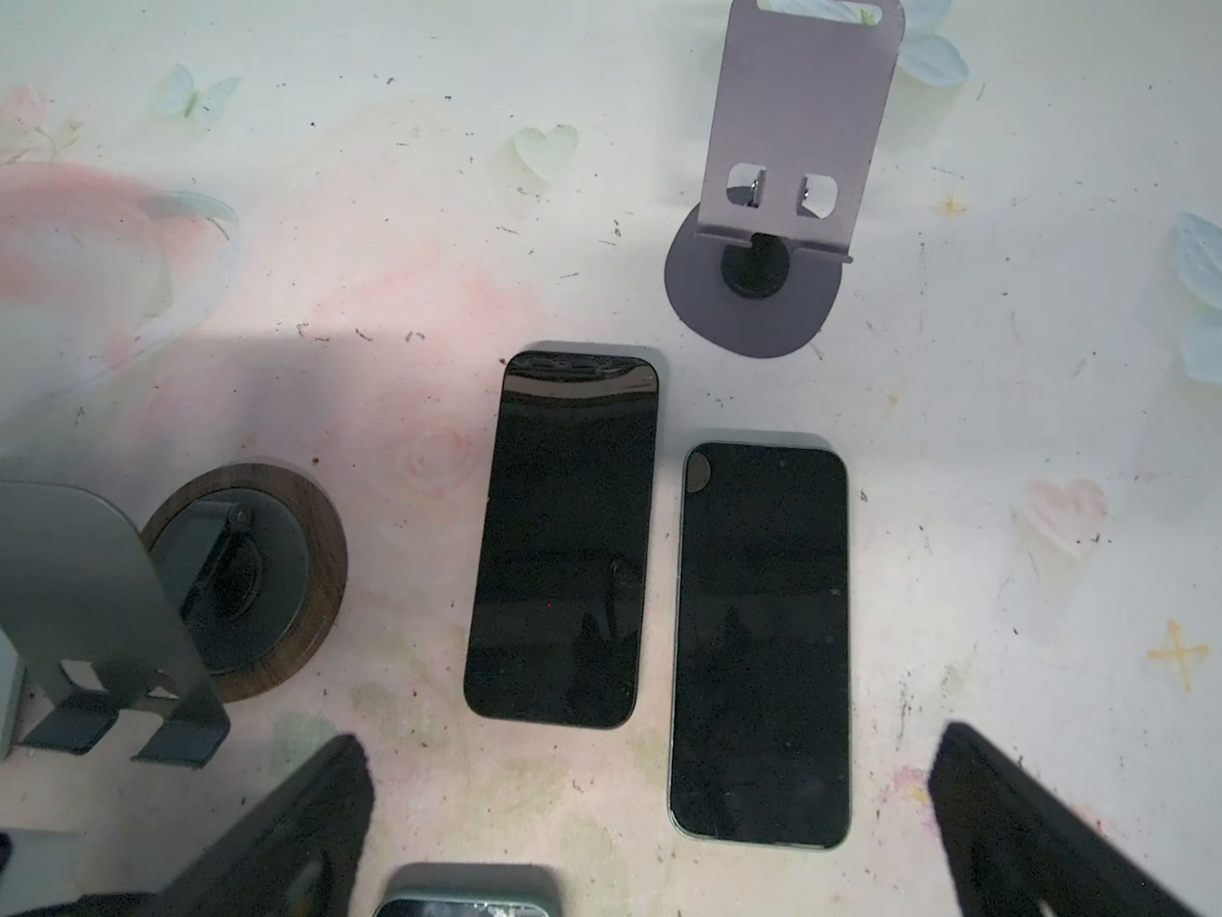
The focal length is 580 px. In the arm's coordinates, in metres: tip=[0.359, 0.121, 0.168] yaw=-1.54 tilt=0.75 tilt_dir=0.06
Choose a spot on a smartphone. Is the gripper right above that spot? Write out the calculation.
Smartphone: pixel (551, 667)
Going straight down, the gripper lands at: (648, 665)
Offset right in the image ≈ -0.040 m
Offset up in the image ≈ -0.001 m
Image right, in the arm's axes = (cos(yaw), sin(yaw)) = (cos(-1.54), sin(-1.54)) = (0.031, -1.000)
Image up, in the arm's axes = (-sin(yaw), cos(yaw)) = (1.000, 0.031)
Move = offset right · image right + offset up · image up = -0.040 · (0.031, -1.000) + (-0.001) · (1.000, 0.031) = (-0.002, 0.040) m
Goal = tip + move = (0.359, 0.121) + (-0.002, 0.040) = (0.357, 0.161) m
Length of the move = √((-0.002)² + 0.040²) = 0.040 m
Lined up (within 0.02 m)? 0.040 ≥ 0.02, so no
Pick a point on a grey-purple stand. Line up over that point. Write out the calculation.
Grey-purple stand: pixel (751, 270)
Going straight down, the gripper lands at: (648, 665)
Offset right in the image ≈ 0.050 m
Offset up in the image ≈ 0.169 m
Image right, in the arm's axes = (cos(yaw), sin(yaw)) = (cos(-1.54), sin(-1.54)) = (0.031, -1.000)
Image up, in the arm's axes = (-sin(yaw), cos(yaw)) = (1.000, 0.031)
Move = offset right · image right + offset up · image up = 0.050 · (0.031, -1.000) + 0.169 · (1.000, 0.031) = (0.171, -0.045) m
Goal = tip + move = (0.359, 0.121) + (0.171, -0.045) = (0.530, 0.076) m
Length of the move = √(0.171² + (-0.045)²) = 0.177 m
Lined up before moving (within 0.02 m)? 0.177 ≥ 0.02, so no
